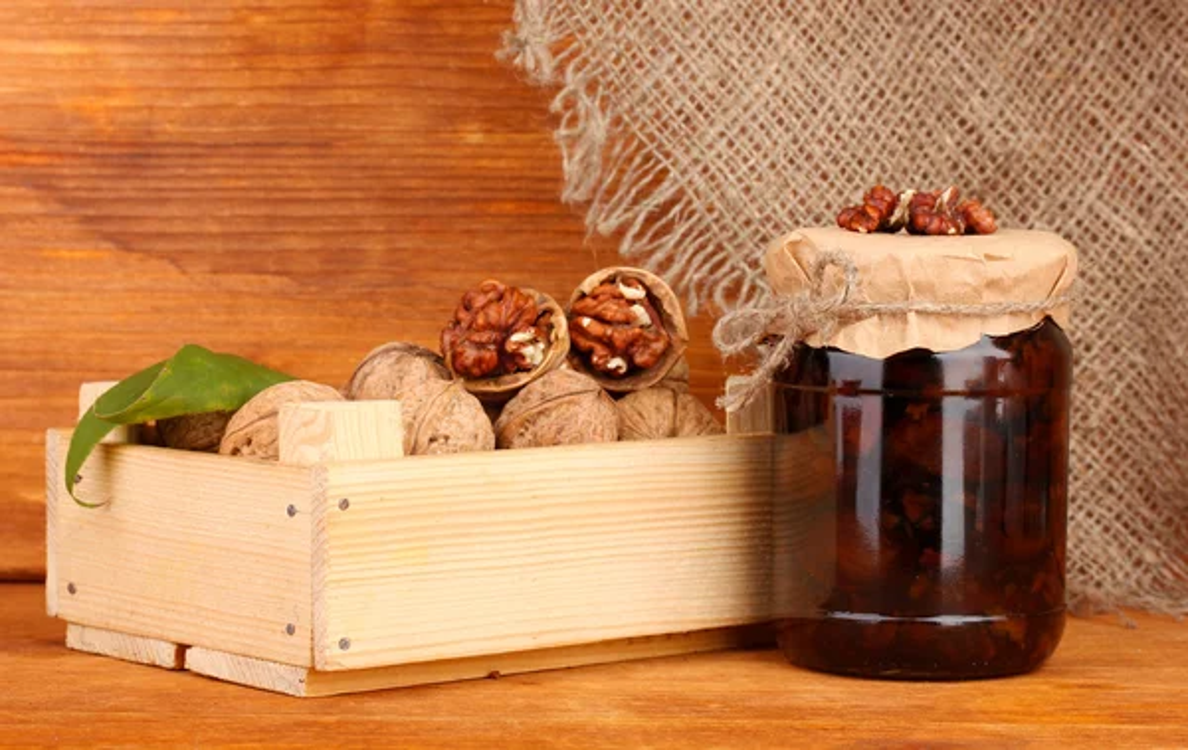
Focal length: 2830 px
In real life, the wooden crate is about 8.2 inches long.
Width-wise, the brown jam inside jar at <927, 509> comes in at 3.3 inches.
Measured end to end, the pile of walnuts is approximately 6.6 inches.
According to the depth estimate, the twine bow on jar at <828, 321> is 32.3 inches from the camera.
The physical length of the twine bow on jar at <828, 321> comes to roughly 4.2 inches.
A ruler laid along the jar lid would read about 3.4 inches.
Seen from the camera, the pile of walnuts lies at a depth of 34.8 inches.
